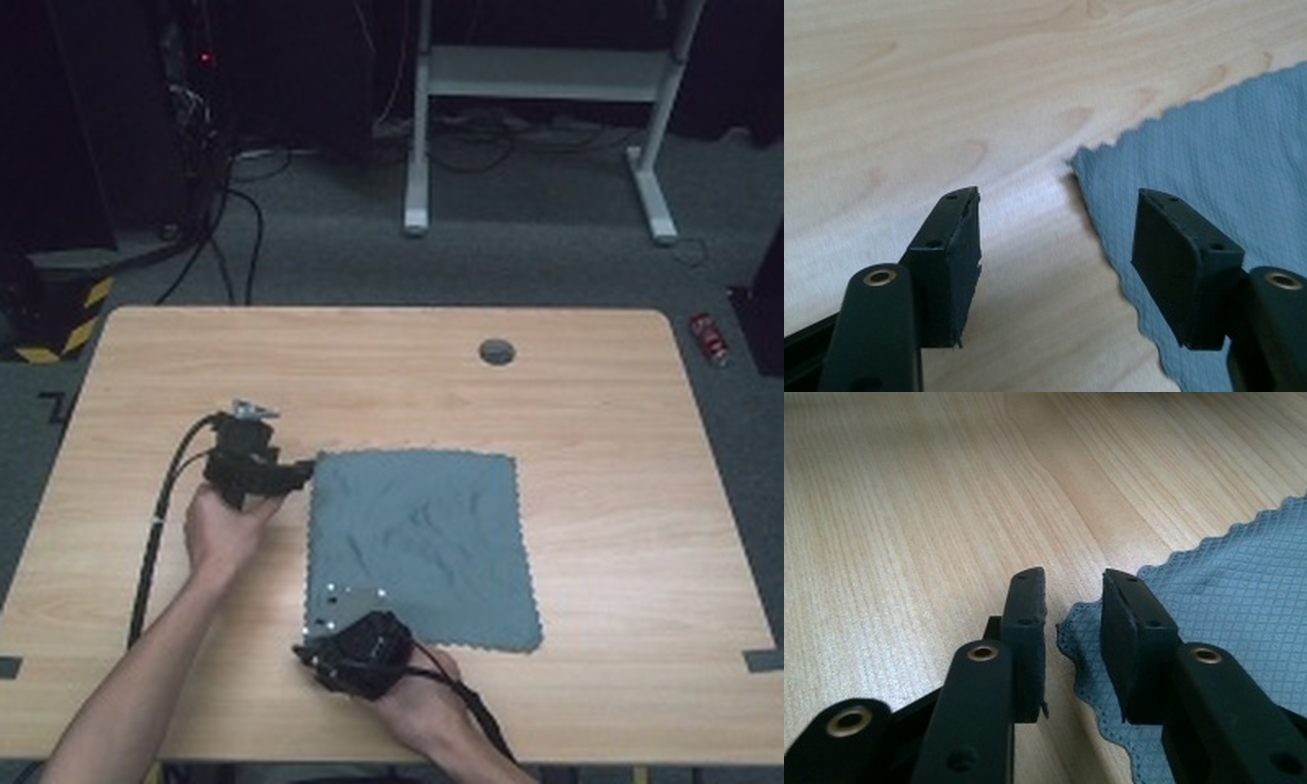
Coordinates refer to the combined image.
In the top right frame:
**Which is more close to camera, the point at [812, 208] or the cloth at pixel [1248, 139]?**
The point at [812, 208].

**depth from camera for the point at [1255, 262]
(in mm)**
143 mm.

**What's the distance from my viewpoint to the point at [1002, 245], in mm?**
126 mm.

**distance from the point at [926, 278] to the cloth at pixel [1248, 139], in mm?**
161 mm.

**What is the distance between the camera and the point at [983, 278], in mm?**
120 mm.

